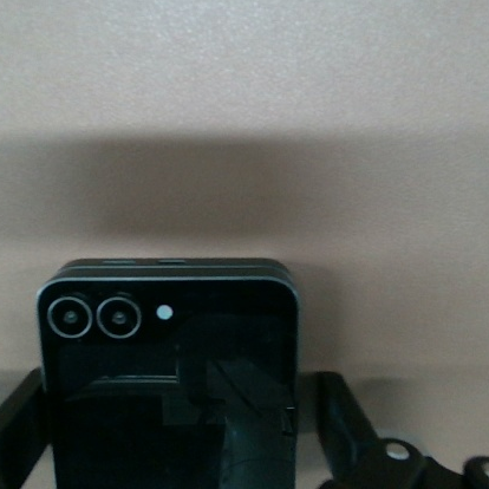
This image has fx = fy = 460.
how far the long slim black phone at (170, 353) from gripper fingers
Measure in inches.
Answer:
1.9 in
